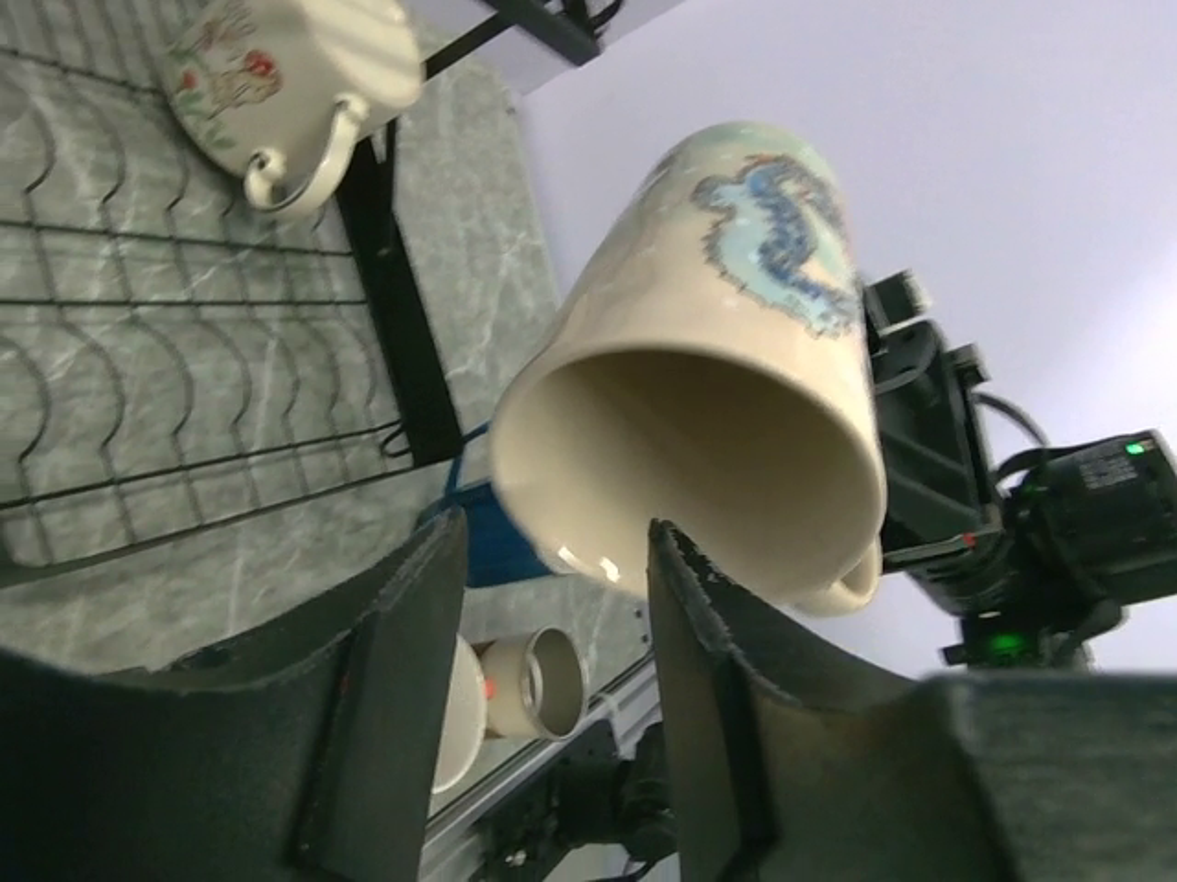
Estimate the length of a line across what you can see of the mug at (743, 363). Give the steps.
Actual size ≈ 7.6 cm
Opposite edges: (545, 343), (869, 377)
Apparent size = √((869 - 545)² + (377 - 343)²) = 326 px
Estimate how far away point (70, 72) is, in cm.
38.9
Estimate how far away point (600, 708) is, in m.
0.696
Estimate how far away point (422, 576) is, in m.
0.112
